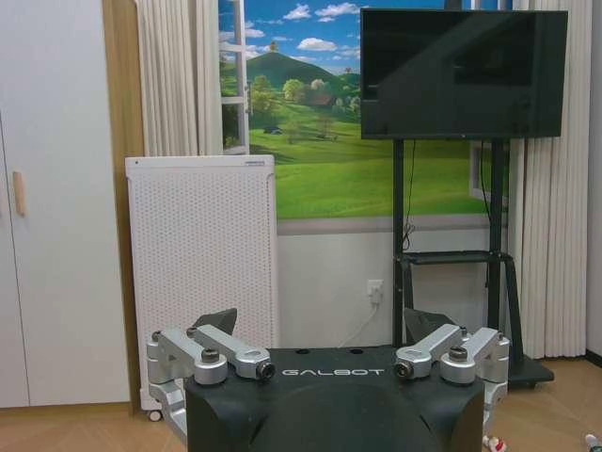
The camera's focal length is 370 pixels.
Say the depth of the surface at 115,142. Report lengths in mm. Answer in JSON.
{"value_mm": 1429}
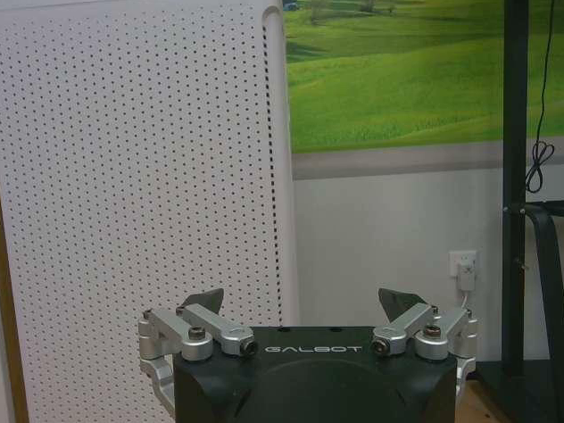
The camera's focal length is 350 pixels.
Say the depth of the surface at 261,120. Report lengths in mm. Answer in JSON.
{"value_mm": 613}
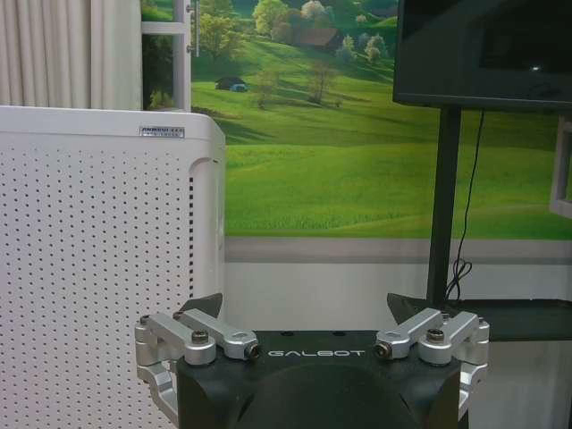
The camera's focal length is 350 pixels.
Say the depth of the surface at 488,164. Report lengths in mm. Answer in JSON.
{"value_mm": 1127}
